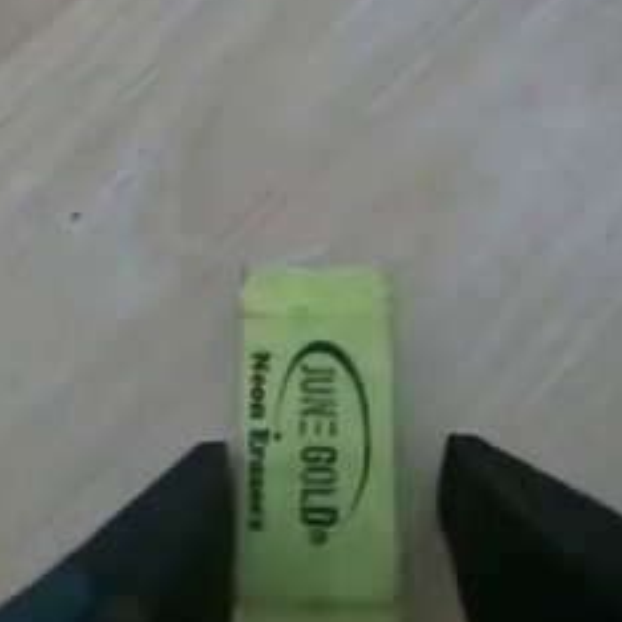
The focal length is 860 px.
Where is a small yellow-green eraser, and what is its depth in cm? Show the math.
Pixel: (317, 471)
Endpoints: (243, 466), (394, 466)
Size in the image = 394 - 243 = 151 px
Actual size ≈ 1.8 cm
Distance = focal length * actual size / size in the image = 860 * 1.8 / 151 = 10.3 cm
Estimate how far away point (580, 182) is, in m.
0.113
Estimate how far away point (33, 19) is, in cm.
12.7
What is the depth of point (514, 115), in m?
0.117
